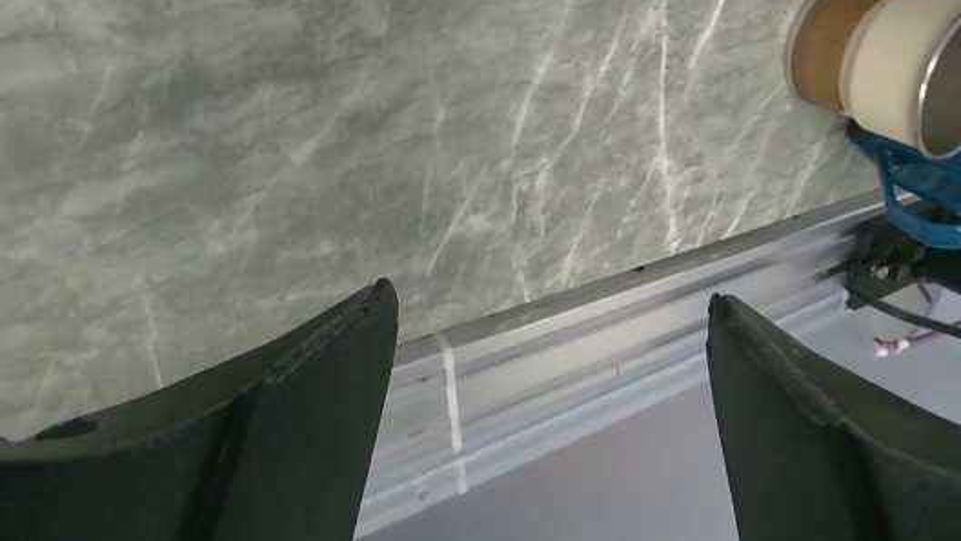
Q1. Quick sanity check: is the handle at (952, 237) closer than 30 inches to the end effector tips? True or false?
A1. True

